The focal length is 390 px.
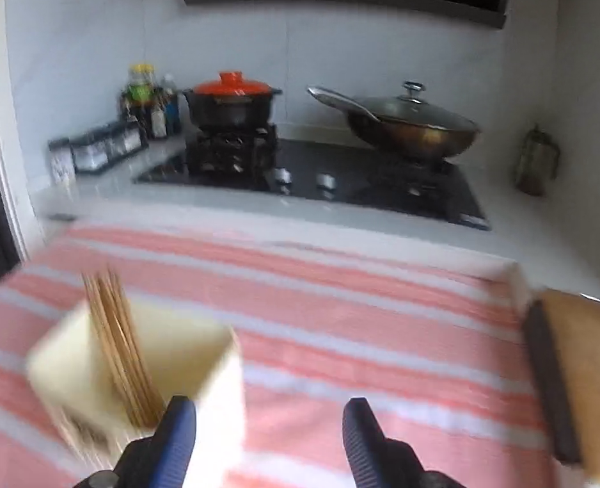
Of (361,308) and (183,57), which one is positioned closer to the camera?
(361,308)

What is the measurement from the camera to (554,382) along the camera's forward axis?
372 mm

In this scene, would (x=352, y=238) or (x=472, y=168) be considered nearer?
(x=352, y=238)

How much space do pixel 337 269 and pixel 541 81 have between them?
2.892ft

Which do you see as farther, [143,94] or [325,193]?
[143,94]

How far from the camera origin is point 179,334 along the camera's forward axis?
1.106 feet

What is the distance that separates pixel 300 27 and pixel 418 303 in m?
0.87

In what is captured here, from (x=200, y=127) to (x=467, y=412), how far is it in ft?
2.69

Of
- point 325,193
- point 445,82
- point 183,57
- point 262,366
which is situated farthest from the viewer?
point 183,57

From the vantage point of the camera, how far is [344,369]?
0.44 meters

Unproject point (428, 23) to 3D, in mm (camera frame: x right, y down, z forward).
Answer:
(365, -627, 939)

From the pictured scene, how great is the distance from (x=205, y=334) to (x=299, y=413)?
0.455 feet

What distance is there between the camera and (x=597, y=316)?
17.42 inches

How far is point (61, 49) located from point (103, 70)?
185mm

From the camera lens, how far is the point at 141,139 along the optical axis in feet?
3.45

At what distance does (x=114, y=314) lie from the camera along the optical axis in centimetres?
33.2

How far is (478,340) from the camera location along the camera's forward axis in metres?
0.50

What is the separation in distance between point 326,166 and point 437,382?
616 mm

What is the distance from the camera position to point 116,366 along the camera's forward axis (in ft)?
1.04

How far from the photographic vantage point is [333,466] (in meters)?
0.33

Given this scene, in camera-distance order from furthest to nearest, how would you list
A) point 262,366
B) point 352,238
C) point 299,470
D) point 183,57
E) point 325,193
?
point 183,57 → point 325,193 → point 352,238 → point 262,366 → point 299,470

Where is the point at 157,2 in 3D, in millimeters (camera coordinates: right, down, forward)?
(-433, -801, 1042)

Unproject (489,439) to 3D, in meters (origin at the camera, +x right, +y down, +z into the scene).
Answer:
(0.213, 0.204, 0.356)
